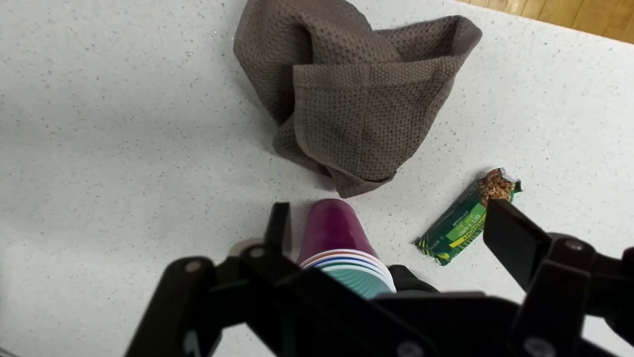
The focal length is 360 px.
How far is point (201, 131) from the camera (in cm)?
37.3
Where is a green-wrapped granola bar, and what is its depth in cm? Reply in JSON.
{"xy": [460, 223], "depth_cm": 40.3}
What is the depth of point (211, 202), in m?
0.41
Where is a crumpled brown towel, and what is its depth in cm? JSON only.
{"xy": [366, 113], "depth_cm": 31.1}
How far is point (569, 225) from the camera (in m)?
0.44
